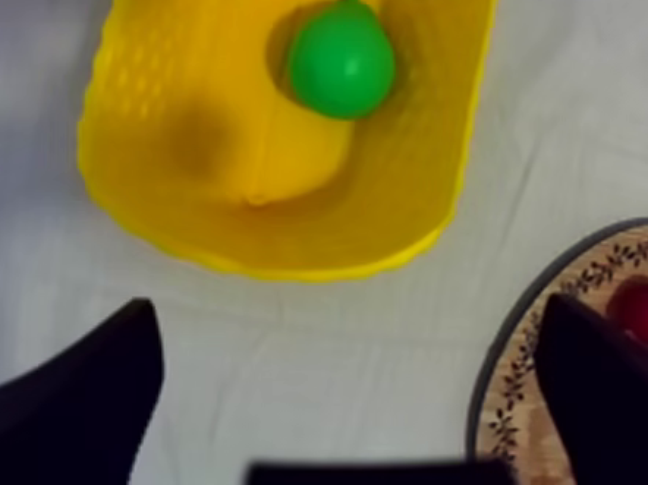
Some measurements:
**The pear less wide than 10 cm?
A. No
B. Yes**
B.

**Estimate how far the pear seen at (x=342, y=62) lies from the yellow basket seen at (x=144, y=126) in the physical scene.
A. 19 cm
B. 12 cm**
B.

